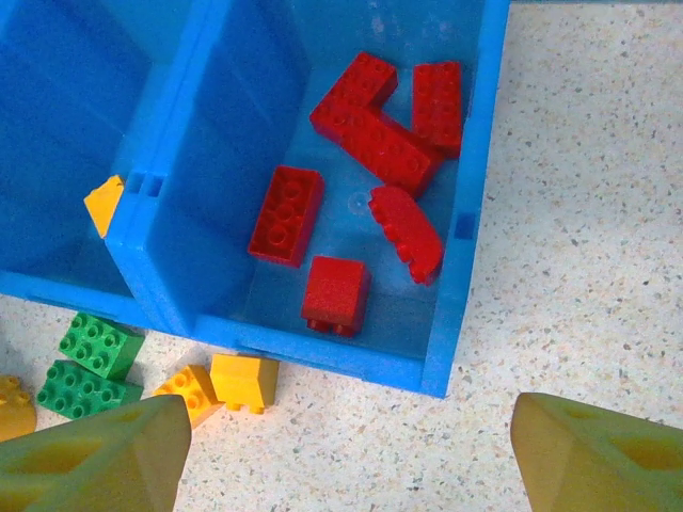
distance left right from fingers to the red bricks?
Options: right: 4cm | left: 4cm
left: 4cm
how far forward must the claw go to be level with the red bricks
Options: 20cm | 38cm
20cm
